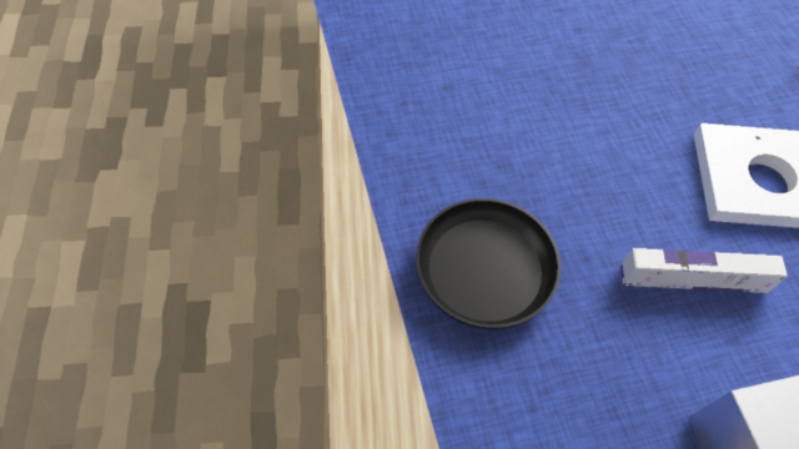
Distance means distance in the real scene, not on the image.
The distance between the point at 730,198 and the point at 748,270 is 5.8 cm.
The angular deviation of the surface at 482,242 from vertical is 90 degrees.
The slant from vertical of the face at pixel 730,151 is 90 degrees.
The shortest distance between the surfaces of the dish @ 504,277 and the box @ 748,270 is 4.0 cm.
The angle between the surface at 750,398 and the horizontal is 0 degrees.
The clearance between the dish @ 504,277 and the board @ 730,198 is 10.9 cm.
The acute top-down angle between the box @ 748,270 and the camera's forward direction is 90 degrees.
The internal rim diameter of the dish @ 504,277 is 8.1 cm.
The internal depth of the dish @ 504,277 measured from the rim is 1.2 cm.
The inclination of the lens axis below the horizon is 60 degrees.
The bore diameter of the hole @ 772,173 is 3.2 cm.
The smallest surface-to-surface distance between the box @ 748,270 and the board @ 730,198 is 3.5 cm.
